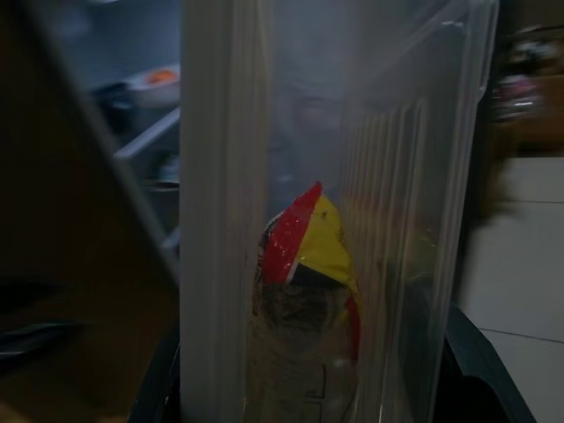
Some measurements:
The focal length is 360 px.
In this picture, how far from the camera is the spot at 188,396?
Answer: 6.6 centimeters
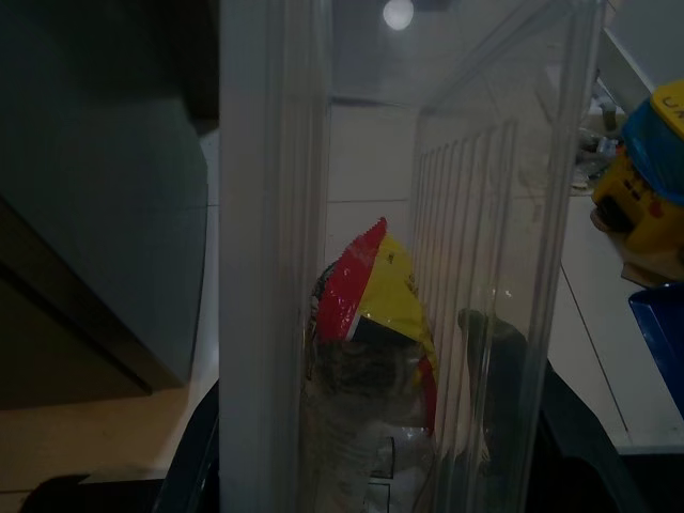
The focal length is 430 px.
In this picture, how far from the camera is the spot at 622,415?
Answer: 78.5 centimeters
